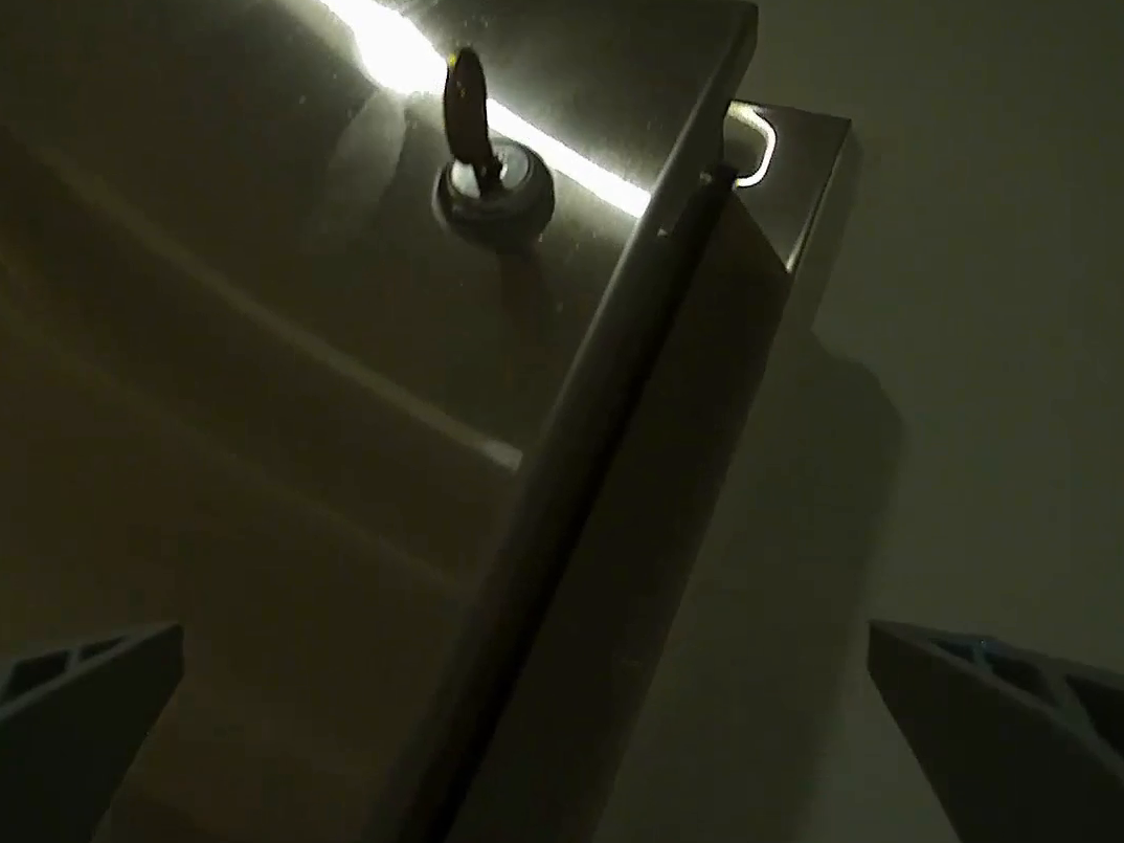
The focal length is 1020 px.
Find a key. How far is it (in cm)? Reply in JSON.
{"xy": [465, 109], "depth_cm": 18.1}
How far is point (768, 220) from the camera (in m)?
0.258
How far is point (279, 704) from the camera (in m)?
0.145
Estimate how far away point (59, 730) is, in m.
0.087
